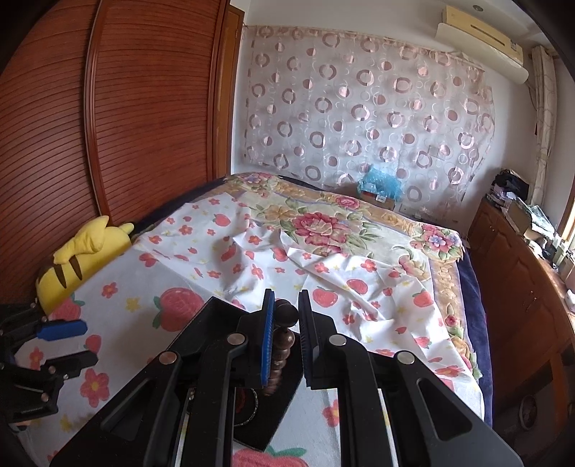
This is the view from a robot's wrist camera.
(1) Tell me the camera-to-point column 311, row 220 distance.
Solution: around 3.5 ft
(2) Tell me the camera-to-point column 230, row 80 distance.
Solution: around 5.3 ft
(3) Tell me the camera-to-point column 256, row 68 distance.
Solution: around 5.2 ft
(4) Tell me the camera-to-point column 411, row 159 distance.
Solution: around 5.1 ft
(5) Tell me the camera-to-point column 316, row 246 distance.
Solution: around 2.9 ft
